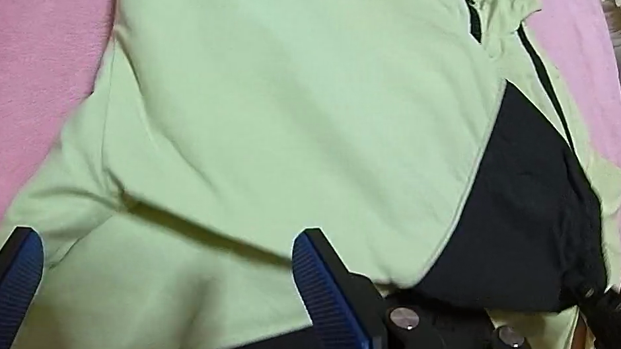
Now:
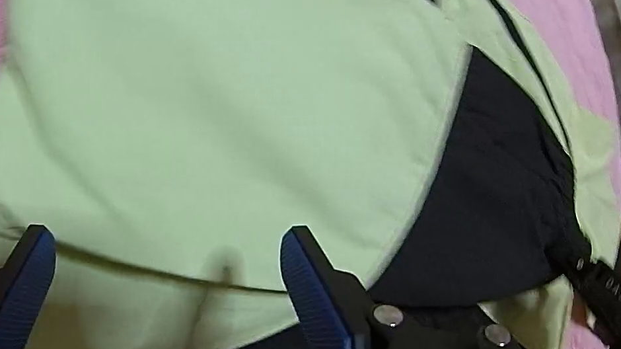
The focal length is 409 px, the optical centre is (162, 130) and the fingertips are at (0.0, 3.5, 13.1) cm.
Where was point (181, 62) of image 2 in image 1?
[271, 63]
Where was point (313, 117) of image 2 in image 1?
[376, 127]
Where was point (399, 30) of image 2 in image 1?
[448, 60]
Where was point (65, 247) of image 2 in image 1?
[170, 216]
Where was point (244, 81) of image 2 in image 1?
[322, 88]
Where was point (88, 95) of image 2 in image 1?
[195, 81]
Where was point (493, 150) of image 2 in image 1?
[522, 177]
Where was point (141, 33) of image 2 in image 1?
[240, 33]
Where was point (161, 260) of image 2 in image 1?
[254, 235]
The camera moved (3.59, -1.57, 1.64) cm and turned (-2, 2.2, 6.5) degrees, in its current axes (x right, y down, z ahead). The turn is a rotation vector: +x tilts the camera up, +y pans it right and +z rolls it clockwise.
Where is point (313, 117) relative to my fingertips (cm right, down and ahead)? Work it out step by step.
Same point in image 1: (376, 127)
Lens distortion: too large to triangulate
Depth by eye ~ 19.6 cm
Right of the camera ~ 7.6 cm
Down from the camera ~ -0.7 cm
Offset = (right, down, depth) - fingertips = (7.6, -0.7, 19.6) - (0.0, 3.5, 13.1) = (7.6, -4.2, 6.5) cm
Would the fingertips close on that exact spot? no
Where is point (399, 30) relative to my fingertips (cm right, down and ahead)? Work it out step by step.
Same point in image 1: (448, 60)
Lens distortion: too large to triangulate
Depth by eye ~ 22.4 cm
Right of the camera ~ 15.1 cm
Down from the camera ~ -6.4 cm
Offset = (right, down, depth) - fingertips = (15.1, -6.4, 22.4) - (0.0, 3.5, 13.1) = (15.1, -9.9, 9.3) cm
Would the fingertips close on that exact spot? no
